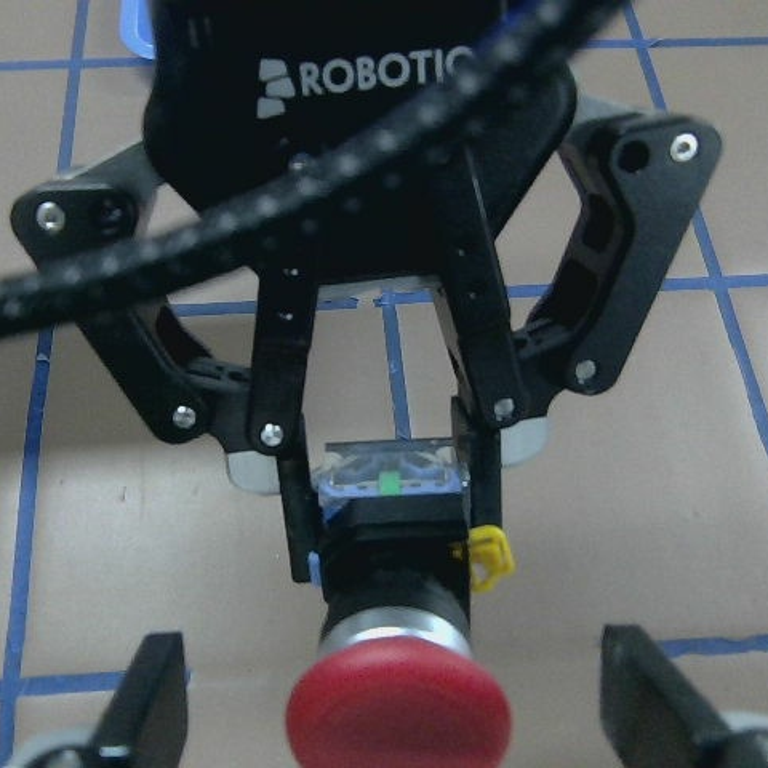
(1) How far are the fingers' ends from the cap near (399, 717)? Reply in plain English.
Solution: Something like 0.036 metres.
